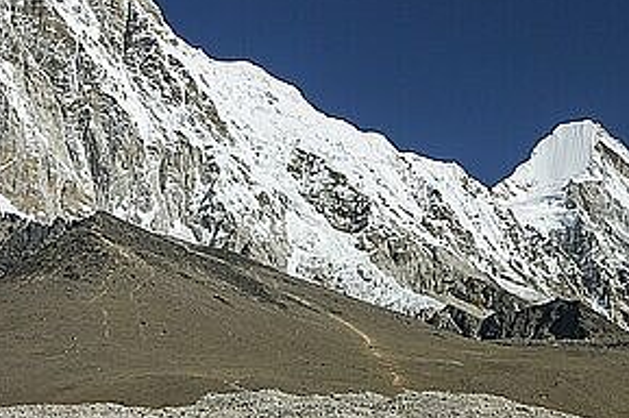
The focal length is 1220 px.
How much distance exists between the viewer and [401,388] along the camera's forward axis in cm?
7541

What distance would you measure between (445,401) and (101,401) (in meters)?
21.6

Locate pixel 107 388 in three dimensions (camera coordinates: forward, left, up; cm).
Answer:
(6540, 1105, -963)

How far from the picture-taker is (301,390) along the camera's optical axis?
67.9 m

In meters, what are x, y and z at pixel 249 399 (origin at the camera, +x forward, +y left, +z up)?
(51.50, 2.76, -8.07)

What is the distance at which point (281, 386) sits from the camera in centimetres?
6768

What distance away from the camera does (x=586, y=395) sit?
251 feet

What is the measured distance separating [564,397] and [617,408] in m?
3.33

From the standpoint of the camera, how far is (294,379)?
72404 mm

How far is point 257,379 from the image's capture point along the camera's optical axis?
227 feet

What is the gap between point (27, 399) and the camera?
67928 millimetres

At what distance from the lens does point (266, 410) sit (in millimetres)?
47258

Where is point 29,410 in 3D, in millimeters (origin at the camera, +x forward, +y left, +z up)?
(49746, 11584, -8204)

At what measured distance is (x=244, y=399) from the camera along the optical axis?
51.8m
